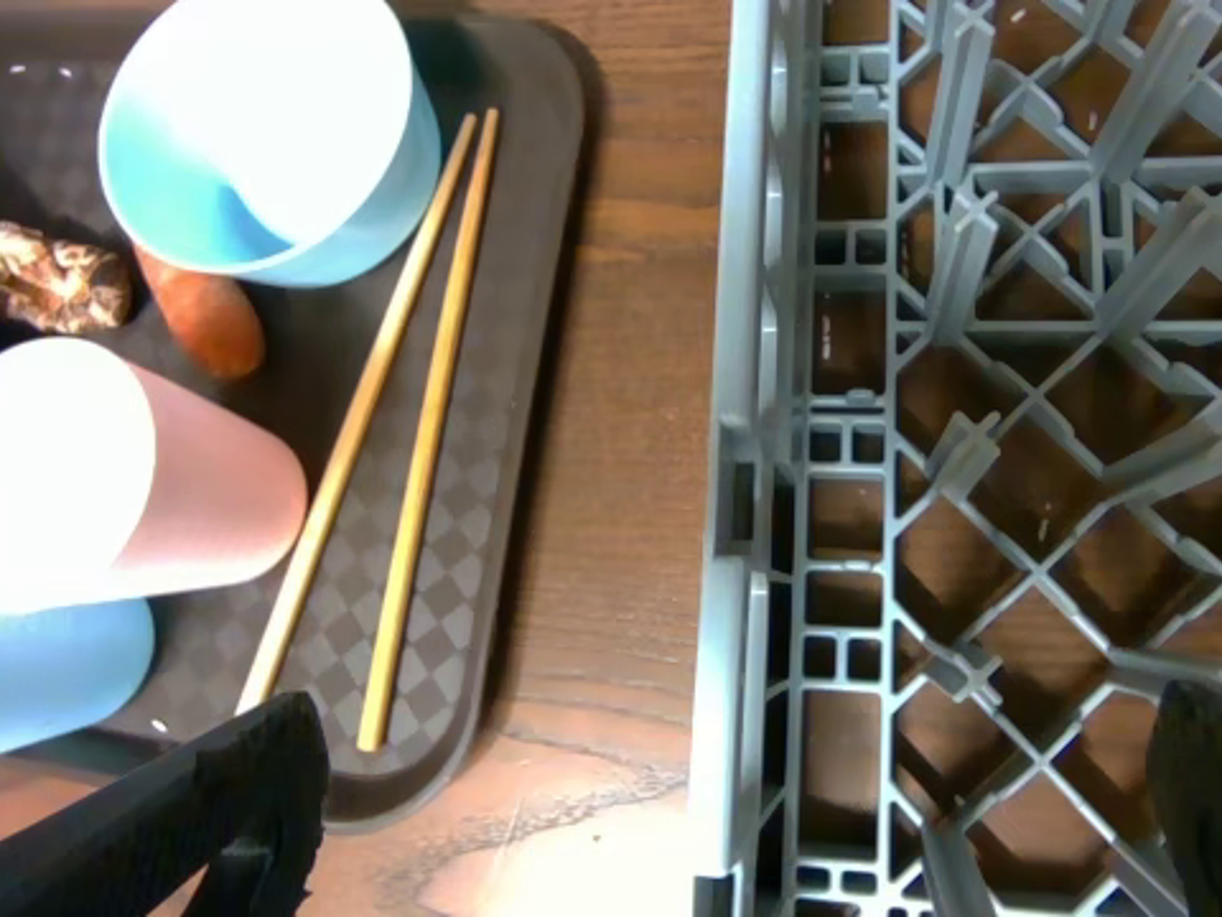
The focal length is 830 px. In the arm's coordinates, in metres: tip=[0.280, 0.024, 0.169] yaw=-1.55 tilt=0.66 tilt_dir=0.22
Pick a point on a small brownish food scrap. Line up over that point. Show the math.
Small brownish food scrap: at (44, 281)
Going straight down, the gripper lands at: (815, 684)
Offset right in the image ≈ -0.296 m
Offset up in the image ≈ 0.146 m
Image right, in the arm's axes = (cos(yaw), sin(yaw)) = (cos(-1.55), sin(-1.55)) = (0.021, -1.000)
Image up, in the arm's axes = (-sin(yaw), cos(yaw)) = (1.000, 0.021)
Move = offset right × image right + offset up × image up = -0.296 × (0.021, -1.000) + 0.146 × (1.000, 0.021) = (0.140, 0.299) m
Target = tip + move = (0.280, 0.024) + (0.140, 0.299) = (0.420, 0.323) m
Length of the move = √(0.140² + 0.299²) = 0.330 m
Already lined up (within 0.02 m)? 0.330 ≥ 0.02, so no
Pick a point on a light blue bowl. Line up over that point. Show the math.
Light blue bowl: at (271, 126)
Going straight down, the gripper lands at: (815, 684)
Offset right in the image ≈ -0.211 m
Offset up in the image ≈ 0.209 m
Image right, in the arm's axes = (cos(yaw), sin(yaw)) = (cos(-1.55), sin(-1.55)) = (0.021, -1.000)
Image up, in the arm's axes = (-sin(yaw), cos(yaw)) = (1.000, 0.021)
Move = offset right × image right + offset up × image up = -0.211 × (0.021, -1.000) + 0.209 × (1.000, 0.021) = (0.205, 0.215) m
Target = tip + move = (0.280, 0.024) + (0.205, 0.215) = (0.485, 0.239) m
Length of the move = √(0.205² + 0.215²) = 0.297 m
Already lined up (within 0.02 m)? 0.297 ≥ 0.02, so no
